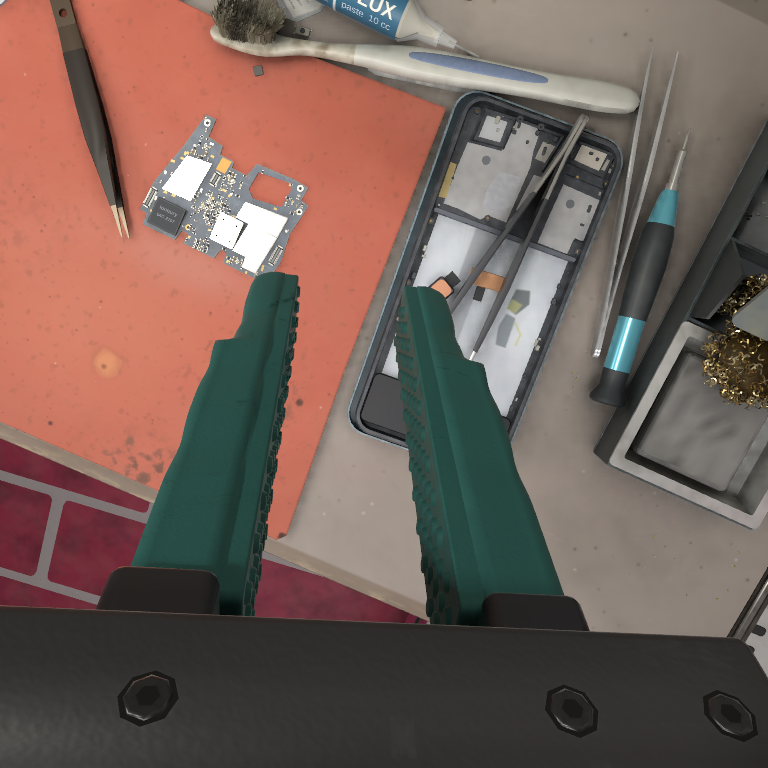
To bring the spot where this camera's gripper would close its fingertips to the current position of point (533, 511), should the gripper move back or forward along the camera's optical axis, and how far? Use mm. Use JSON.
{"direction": "back", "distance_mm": 71}

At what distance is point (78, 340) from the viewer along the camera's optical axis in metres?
0.302

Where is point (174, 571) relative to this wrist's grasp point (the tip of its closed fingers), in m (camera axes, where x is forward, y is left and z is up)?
(-0.093, 0.015, -0.041)

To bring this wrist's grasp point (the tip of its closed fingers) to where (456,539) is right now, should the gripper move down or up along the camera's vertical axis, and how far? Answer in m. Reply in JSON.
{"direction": "down", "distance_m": 0.041}

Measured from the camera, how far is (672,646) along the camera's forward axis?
0.065m

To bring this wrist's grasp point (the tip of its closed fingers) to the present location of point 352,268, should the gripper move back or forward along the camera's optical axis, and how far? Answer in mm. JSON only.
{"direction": "forward", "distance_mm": 127}

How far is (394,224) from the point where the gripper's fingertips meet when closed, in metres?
0.135

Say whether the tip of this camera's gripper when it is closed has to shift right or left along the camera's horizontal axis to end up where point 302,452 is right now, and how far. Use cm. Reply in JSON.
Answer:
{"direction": "left", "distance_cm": 3.0}

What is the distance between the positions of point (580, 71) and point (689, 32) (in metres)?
0.048

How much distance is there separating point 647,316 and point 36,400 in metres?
0.287

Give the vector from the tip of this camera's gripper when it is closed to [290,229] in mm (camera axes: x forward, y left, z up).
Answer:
(124, 33, 51)

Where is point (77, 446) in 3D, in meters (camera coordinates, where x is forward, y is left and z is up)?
(0.310, 0.148, -0.030)

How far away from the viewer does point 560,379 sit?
0.992 ft

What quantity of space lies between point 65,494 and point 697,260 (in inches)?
41.05

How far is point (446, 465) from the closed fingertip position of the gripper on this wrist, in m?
0.074

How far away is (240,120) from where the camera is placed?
28.4 cm

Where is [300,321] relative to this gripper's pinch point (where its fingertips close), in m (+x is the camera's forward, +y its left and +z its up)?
(0.131, 0.030, 0.010)

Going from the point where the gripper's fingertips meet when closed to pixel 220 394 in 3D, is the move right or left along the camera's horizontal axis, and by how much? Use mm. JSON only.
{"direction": "left", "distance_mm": 19}

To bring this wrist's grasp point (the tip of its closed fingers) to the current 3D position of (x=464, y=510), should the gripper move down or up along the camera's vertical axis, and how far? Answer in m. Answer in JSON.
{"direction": "down", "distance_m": 0.038}

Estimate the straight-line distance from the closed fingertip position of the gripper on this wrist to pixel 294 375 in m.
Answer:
0.140
